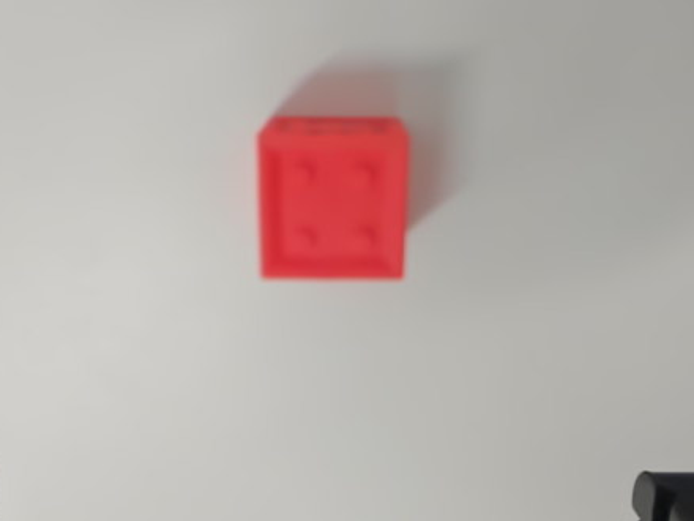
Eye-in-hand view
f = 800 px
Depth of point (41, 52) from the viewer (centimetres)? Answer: 32.0
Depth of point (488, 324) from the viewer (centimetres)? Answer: 35.3
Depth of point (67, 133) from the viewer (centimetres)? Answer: 32.9
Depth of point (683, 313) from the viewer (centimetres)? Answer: 35.2
